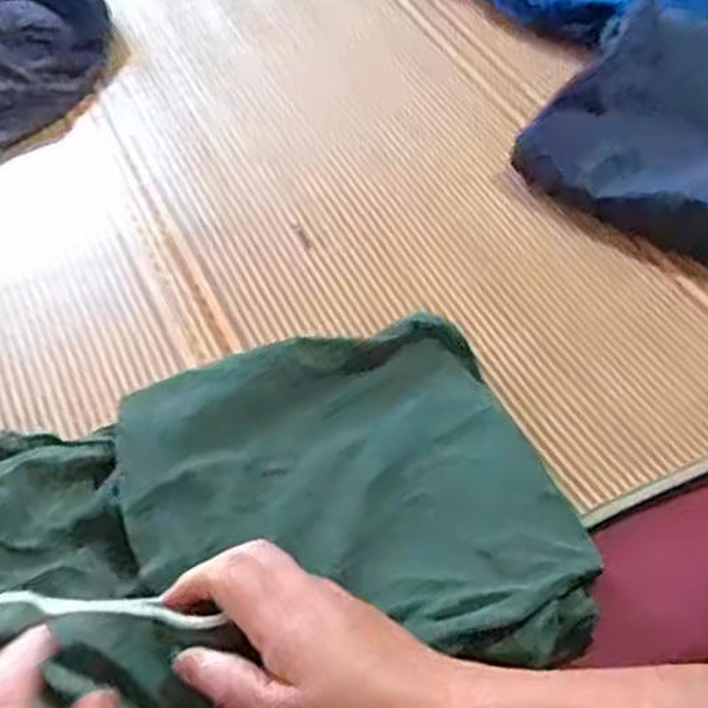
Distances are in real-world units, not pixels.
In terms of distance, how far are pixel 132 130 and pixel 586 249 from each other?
40.0 cm

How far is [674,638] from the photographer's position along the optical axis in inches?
18.99

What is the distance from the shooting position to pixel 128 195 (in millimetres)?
735

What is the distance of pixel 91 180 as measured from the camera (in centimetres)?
75.0

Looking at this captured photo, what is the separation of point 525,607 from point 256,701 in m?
0.153

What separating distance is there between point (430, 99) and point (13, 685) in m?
0.632

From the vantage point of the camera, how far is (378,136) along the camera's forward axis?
31.12 inches

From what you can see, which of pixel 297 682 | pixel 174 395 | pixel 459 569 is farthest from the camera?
pixel 174 395

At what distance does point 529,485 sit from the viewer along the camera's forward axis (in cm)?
51.6

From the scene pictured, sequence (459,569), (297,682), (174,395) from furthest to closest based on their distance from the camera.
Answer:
(174,395)
(459,569)
(297,682)

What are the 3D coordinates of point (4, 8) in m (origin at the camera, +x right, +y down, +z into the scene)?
(-0.305, -0.302, 0.833)

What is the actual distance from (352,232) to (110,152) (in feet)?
0.739

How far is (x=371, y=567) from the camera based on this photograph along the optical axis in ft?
1.599

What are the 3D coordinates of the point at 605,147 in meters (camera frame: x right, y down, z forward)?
(0.204, -0.165, 0.713)

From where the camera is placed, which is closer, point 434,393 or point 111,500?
point 111,500

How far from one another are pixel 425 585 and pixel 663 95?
46.4cm

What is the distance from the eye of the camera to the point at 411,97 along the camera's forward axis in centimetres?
83.2

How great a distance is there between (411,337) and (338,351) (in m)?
0.050

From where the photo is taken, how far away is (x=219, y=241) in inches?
27.54

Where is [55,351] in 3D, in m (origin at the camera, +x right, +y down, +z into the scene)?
(-0.204, 0.000, 0.636)

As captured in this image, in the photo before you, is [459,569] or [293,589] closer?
[293,589]

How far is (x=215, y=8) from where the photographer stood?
3.064ft

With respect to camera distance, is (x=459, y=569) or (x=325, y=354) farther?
(x=325, y=354)
